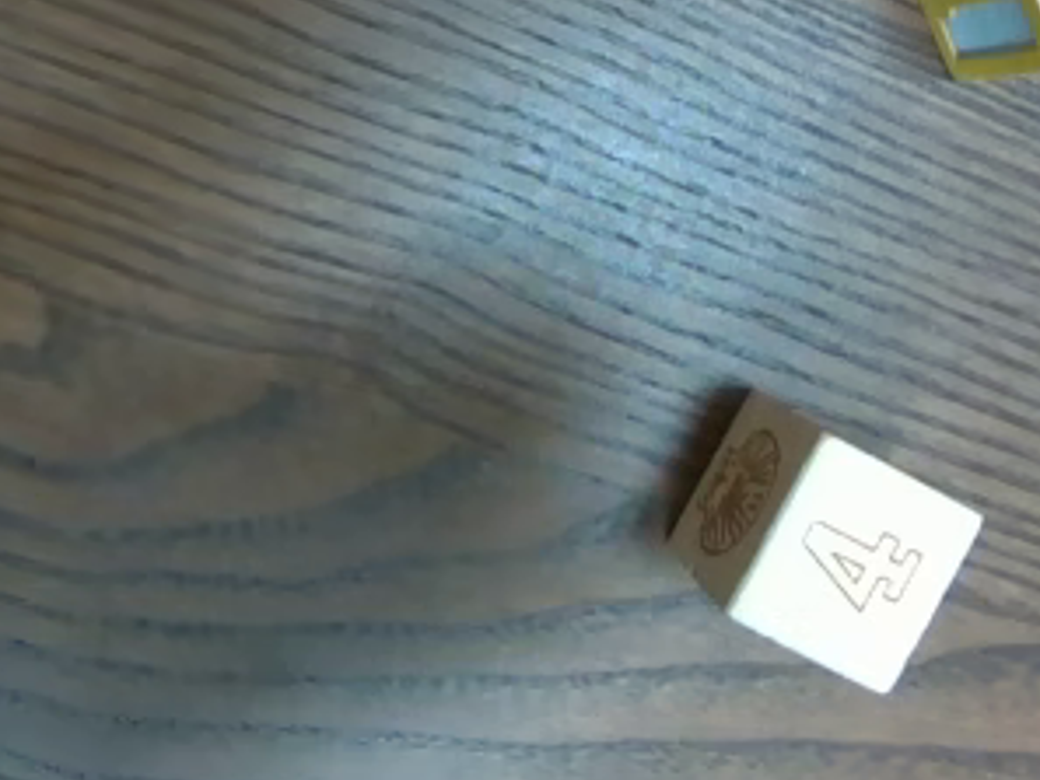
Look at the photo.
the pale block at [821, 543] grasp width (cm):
3.9
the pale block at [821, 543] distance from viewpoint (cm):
16.3
